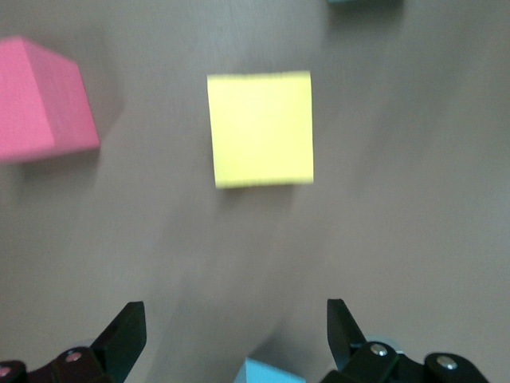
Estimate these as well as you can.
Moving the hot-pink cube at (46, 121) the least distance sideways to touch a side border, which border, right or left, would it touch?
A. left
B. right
A
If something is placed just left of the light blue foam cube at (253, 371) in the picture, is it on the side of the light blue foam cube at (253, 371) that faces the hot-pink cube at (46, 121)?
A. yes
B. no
A
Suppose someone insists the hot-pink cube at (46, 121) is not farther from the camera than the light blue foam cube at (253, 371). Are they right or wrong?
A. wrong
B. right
B
